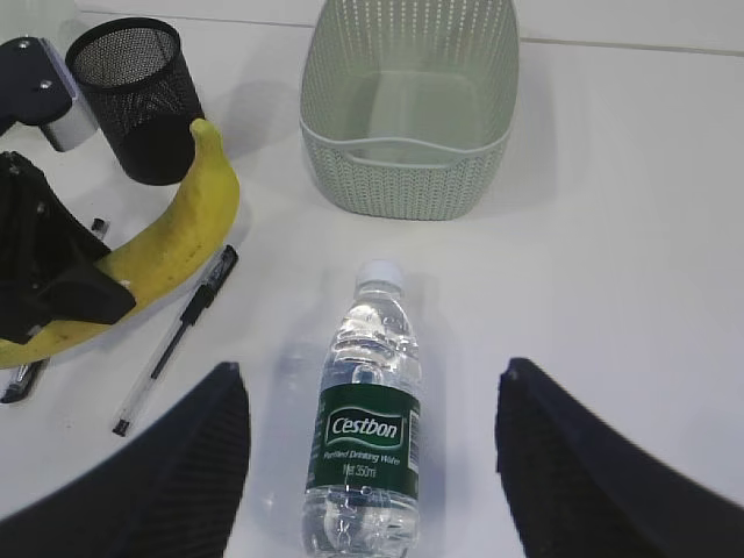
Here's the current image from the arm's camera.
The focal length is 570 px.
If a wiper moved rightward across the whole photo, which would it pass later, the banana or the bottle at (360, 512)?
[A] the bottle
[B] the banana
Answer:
[A] the bottle
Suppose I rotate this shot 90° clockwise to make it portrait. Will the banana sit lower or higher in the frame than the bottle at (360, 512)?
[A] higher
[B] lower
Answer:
[A] higher
